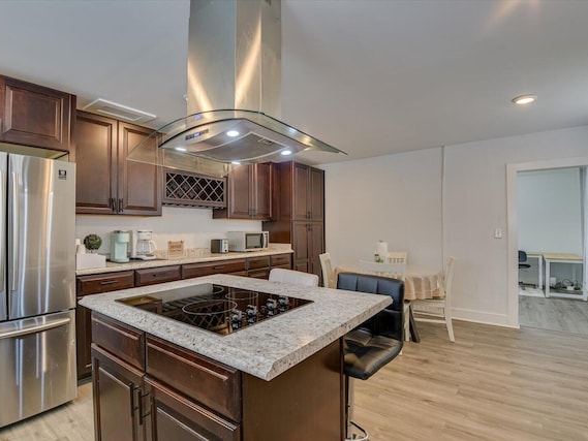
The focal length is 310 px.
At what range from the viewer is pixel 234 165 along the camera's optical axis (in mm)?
2179

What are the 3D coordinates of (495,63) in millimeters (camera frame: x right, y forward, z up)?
(1359, 2119, 1061)

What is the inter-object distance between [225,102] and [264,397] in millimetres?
1168

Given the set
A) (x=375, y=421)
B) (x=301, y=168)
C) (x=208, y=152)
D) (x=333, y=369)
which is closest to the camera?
(x=333, y=369)

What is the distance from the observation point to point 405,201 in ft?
15.0

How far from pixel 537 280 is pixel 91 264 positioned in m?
7.12

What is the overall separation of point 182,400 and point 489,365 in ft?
9.29

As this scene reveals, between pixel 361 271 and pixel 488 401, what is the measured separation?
1522 millimetres

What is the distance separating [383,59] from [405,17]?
416 millimetres

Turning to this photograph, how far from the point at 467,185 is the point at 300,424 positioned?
12.9 feet

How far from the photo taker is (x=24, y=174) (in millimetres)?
2033

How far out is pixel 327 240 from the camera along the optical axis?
210 inches

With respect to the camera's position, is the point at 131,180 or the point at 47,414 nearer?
the point at 47,414

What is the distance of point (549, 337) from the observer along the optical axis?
11.4ft

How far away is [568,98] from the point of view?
8.92ft

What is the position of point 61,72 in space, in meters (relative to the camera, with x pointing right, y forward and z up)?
(-1.60, 2.12, 1.02)

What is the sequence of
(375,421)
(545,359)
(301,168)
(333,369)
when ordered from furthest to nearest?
(301,168), (545,359), (375,421), (333,369)

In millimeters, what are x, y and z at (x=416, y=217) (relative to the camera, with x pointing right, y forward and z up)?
(1759, 4481, 46)

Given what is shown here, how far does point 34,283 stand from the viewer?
6.82 ft

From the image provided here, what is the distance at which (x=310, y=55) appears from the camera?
1.98m

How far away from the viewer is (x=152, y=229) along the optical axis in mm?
3503

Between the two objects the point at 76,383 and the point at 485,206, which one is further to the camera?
the point at 485,206

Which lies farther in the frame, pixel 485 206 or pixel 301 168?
pixel 301 168
